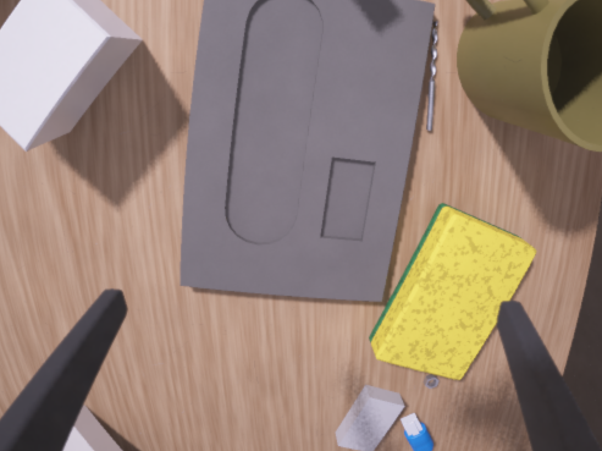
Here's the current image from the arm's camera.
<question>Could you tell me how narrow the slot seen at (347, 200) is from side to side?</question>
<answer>approximately 0.025 m</answer>
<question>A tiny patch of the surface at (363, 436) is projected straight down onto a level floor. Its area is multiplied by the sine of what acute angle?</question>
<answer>approximately 90 deg</answer>
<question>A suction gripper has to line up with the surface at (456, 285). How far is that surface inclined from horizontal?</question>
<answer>approximately 0 deg</answer>
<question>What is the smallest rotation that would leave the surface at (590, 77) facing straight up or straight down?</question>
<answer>approximately 90 deg</answer>
